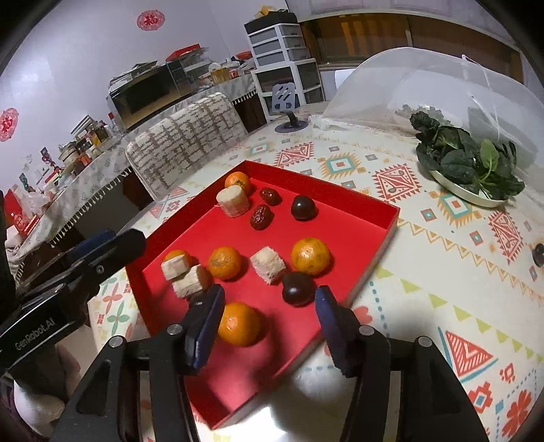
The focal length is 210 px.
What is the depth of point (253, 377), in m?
0.135
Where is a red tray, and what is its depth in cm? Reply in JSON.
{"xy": [356, 224], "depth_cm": 20.7}
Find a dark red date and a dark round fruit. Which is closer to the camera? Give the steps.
Dark red date: pixel (261, 218), depth ≈ 23.3 cm
Dark round fruit: pixel (299, 287), depth ≈ 15.7 cm
Compare the depths: 15.7 < 23.3
Answer: dark round fruit
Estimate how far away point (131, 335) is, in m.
0.188
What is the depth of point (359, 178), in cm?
26.1
